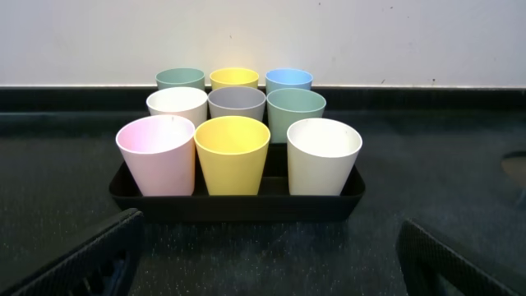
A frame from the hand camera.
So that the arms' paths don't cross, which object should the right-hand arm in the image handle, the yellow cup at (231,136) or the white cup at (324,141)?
the white cup

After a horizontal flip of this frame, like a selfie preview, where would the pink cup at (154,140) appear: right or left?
right

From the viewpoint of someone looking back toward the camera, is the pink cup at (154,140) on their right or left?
right

